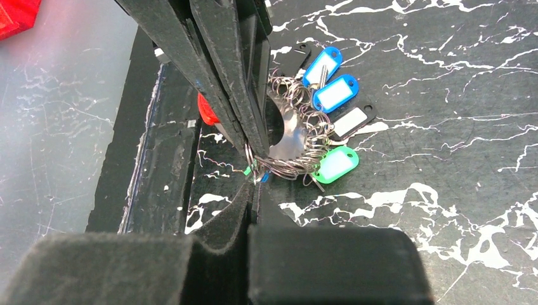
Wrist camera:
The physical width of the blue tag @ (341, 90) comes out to 2.1 cm.
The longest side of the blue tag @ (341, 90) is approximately 4.4 cm.
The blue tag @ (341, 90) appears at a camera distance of 24.1 cm.
